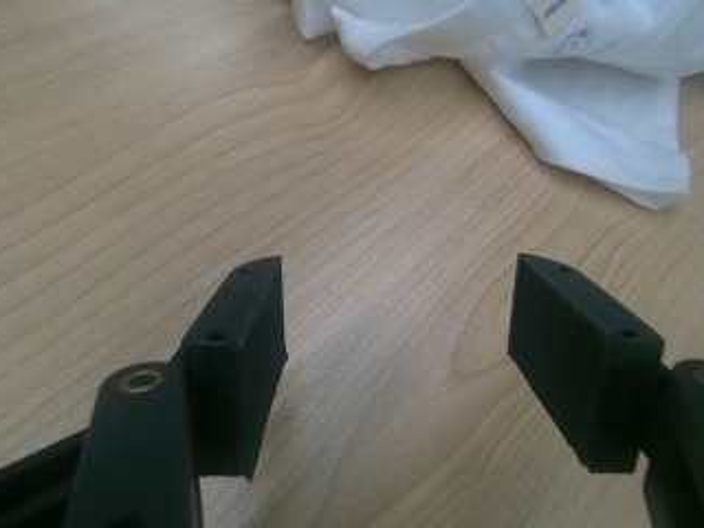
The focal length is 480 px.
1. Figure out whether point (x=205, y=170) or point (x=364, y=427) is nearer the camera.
point (x=364, y=427)
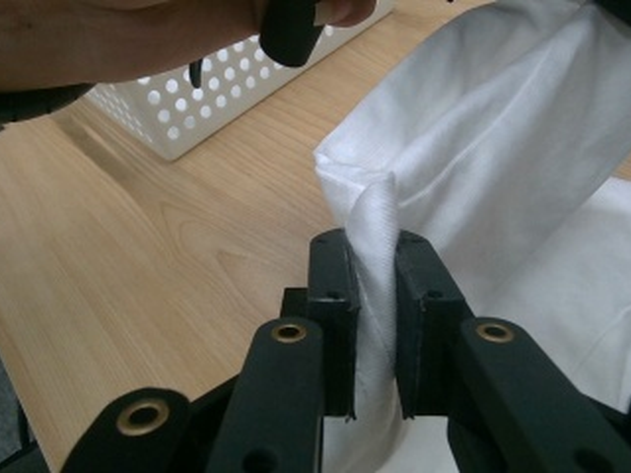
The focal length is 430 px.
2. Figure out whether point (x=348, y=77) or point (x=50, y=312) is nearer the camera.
point (x=50, y=312)
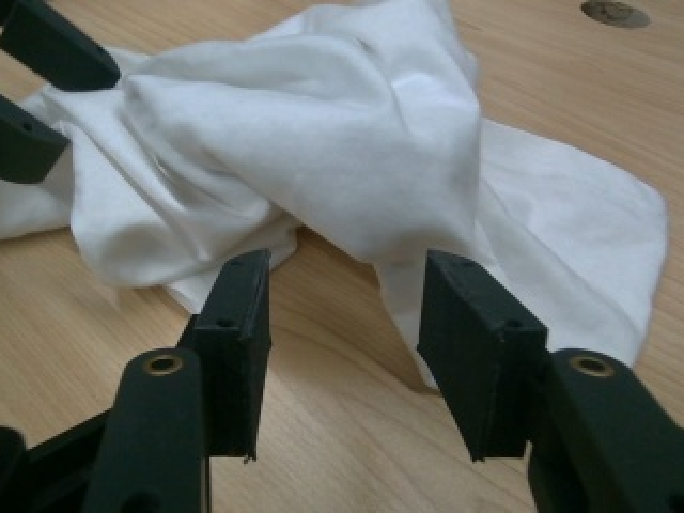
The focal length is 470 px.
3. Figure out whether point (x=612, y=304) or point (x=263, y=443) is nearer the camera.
point (x=263, y=443)
